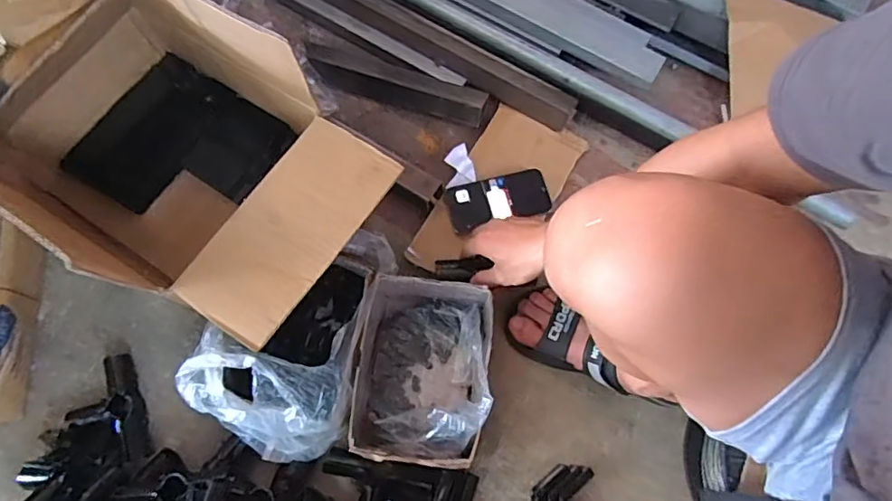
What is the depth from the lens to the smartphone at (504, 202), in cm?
77.6
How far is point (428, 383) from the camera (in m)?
0.608
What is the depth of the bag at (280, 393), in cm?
61.4
